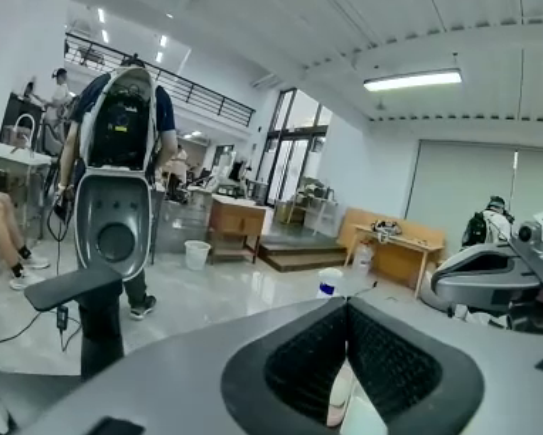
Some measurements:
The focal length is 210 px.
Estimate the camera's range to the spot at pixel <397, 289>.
2.60 m
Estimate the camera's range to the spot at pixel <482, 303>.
0.13 m
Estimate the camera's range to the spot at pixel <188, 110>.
6.90 m
